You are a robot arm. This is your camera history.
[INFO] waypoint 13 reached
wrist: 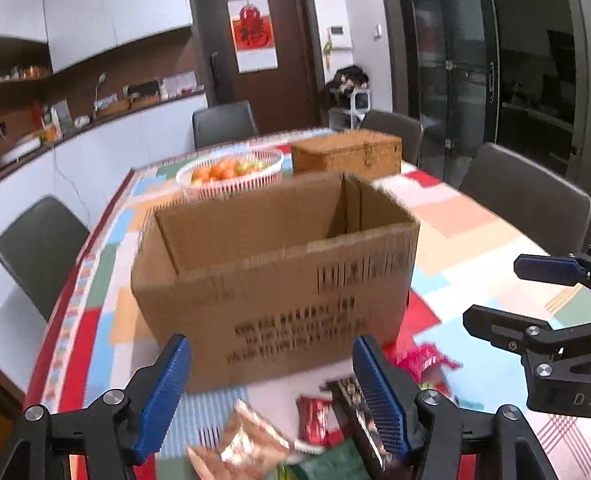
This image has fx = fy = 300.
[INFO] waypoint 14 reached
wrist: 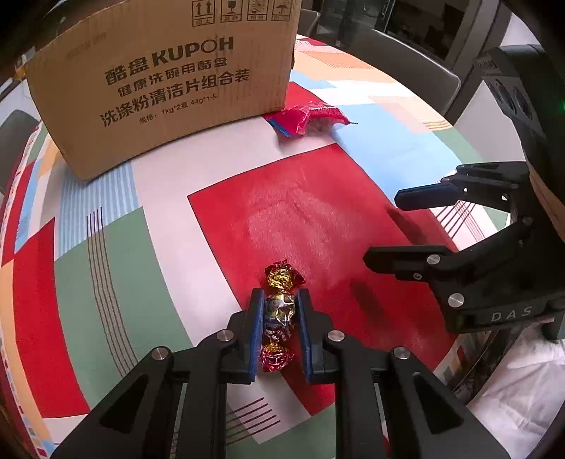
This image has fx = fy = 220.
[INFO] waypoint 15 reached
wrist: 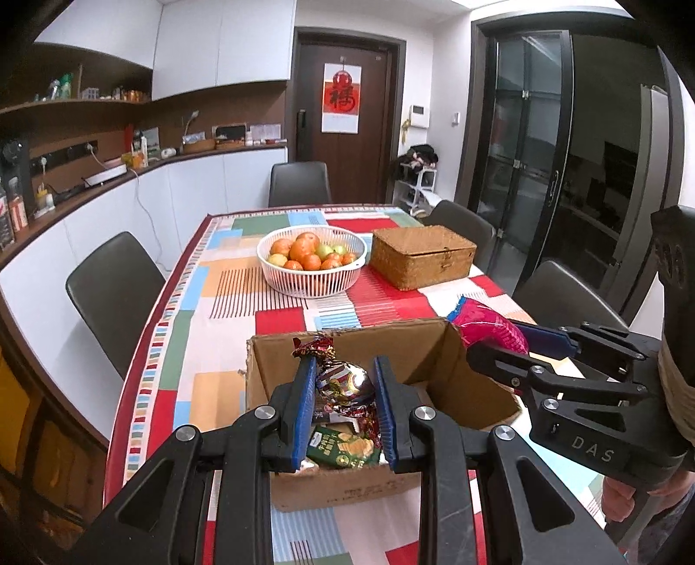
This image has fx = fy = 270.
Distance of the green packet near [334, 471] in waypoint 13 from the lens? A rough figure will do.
179 millimetres
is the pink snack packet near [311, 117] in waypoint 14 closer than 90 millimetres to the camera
no
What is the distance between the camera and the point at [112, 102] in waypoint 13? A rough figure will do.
1694 millimetres
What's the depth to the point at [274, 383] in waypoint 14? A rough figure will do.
106 millimetres
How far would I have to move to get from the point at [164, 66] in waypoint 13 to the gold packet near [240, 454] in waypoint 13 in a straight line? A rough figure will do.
2338 millimetres
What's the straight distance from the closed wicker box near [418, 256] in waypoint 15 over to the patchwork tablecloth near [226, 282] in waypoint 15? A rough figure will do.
454 millimetres
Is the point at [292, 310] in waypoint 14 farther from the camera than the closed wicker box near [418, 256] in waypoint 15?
no
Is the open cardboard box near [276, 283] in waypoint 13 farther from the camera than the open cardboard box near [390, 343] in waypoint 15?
no
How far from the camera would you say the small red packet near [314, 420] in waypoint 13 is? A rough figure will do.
223 millimetres
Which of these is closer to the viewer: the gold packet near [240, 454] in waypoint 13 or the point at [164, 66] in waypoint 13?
the gold packet near [240, 454] in waypoint 13
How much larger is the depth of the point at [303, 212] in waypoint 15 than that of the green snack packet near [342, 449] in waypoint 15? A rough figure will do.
792 millimetres
